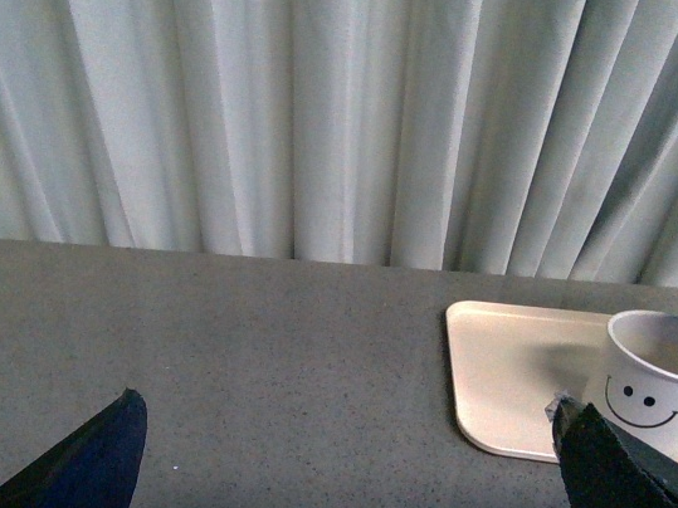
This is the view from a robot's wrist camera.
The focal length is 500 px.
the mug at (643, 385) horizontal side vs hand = right
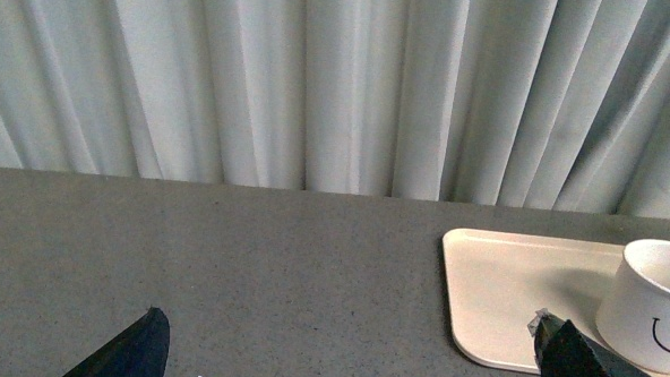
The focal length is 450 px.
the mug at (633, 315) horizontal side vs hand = right
